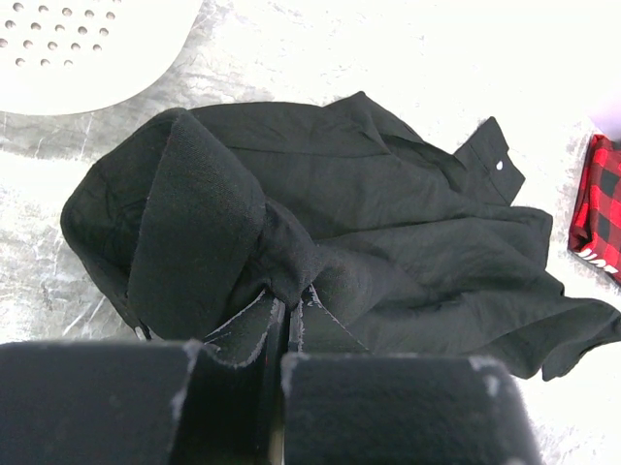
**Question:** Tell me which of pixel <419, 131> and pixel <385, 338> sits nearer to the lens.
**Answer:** pixel <385, 338>

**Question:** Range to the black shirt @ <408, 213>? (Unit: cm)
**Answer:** 38.0 cm

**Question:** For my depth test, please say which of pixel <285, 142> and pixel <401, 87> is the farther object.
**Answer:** pixel <401, 87>

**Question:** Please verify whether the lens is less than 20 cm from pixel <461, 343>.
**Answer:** no

